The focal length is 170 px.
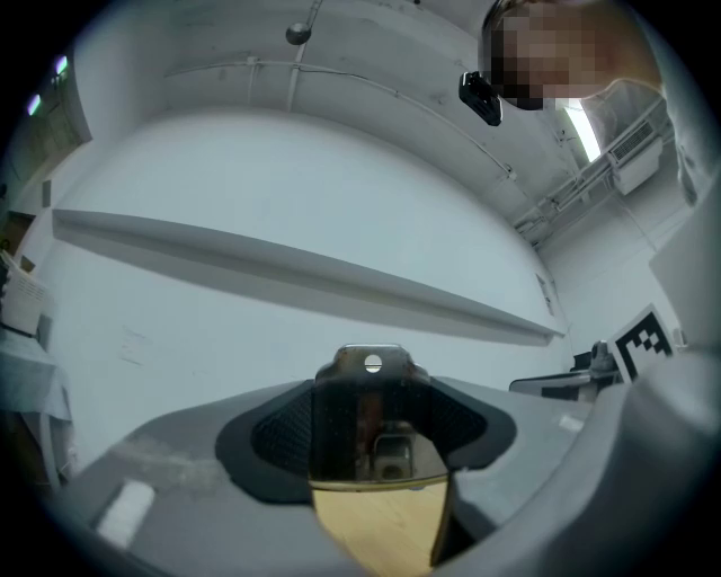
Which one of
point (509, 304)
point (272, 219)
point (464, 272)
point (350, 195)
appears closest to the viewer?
point (272, 219)

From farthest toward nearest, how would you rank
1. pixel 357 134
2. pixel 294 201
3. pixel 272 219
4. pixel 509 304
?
pixel 357 134 → pixel 509 304 → pixel 294 201 → pixel 272 219

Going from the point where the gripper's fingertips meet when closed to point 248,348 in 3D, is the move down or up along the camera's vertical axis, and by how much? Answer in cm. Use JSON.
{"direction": "down", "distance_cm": 14.1}

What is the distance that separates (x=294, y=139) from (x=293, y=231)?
83.9 cm

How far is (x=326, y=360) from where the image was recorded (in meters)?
0.566

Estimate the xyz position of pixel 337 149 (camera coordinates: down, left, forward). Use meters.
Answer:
(-0.930, 0.174, 0.925)

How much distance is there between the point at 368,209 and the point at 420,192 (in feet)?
1.831

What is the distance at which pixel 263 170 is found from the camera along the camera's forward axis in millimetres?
623

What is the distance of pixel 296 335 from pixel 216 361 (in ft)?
0.945

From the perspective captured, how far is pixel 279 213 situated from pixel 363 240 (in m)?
0.332

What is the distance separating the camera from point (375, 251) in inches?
25.37

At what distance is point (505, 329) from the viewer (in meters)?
1.047

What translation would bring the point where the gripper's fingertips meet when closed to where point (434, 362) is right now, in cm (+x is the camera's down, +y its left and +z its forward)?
(28.0, -31.7, 60.9)

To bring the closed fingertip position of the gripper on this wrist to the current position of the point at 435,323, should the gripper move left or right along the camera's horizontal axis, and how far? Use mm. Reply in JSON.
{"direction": "right", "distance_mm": 351}

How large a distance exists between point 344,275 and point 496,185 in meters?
2.060

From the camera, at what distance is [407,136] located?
125.8 cm

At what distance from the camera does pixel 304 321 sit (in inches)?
23.38

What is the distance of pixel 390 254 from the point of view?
0.669m

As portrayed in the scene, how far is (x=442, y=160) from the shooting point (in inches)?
55.20

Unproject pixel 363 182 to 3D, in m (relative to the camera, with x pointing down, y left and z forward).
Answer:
(-0.594, 0.003, 0.838)

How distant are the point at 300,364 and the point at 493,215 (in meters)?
2.327

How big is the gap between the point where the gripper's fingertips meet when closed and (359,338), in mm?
551

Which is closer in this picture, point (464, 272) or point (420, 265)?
point (420, 265)

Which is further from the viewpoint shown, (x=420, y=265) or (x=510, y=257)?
(x=510, y=257)

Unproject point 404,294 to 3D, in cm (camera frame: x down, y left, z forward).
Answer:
(2.0, -18.9, 76.7)

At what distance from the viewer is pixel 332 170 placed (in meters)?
0.789

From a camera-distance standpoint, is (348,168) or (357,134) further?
(357,134)
